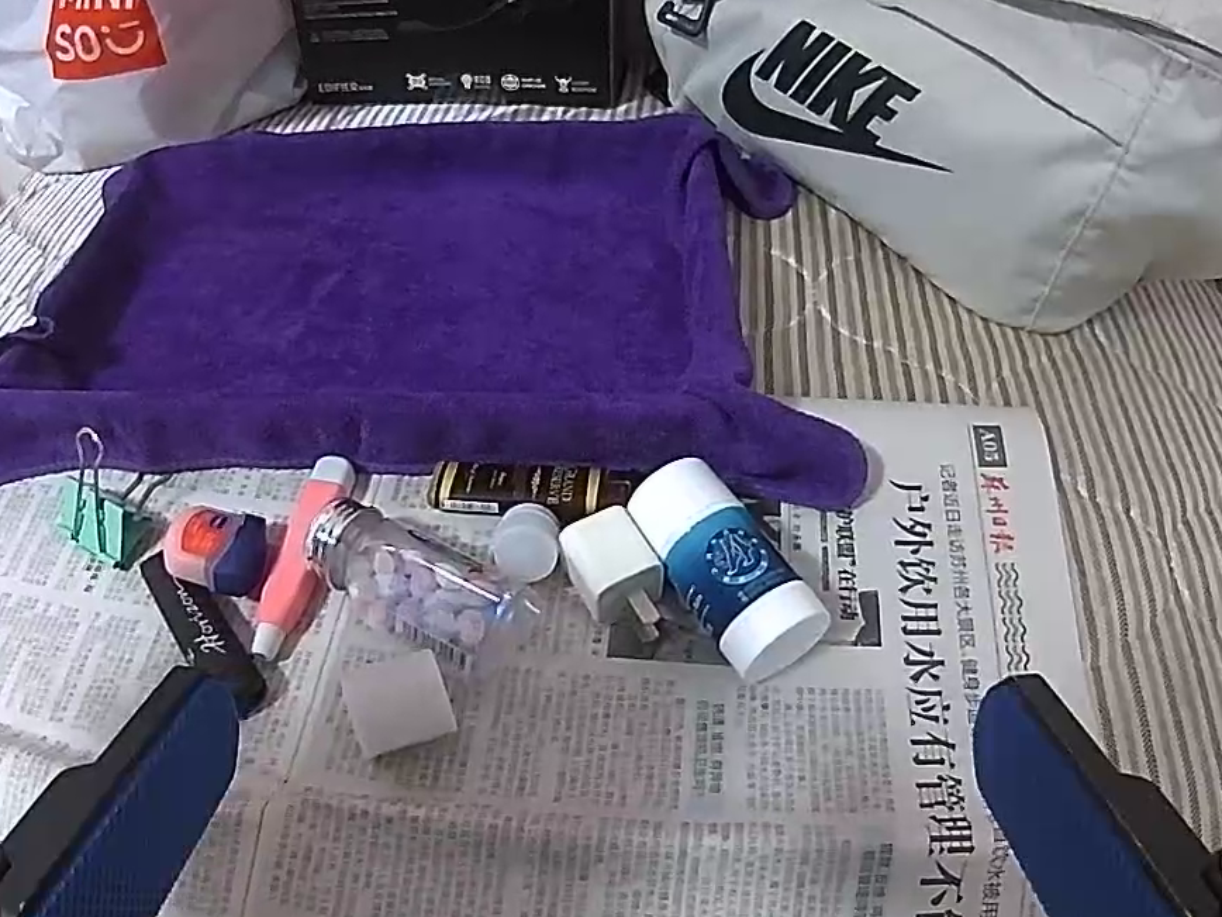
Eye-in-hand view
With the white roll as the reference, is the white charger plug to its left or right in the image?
Right

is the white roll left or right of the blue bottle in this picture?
Left

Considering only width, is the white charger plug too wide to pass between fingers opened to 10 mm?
Yes

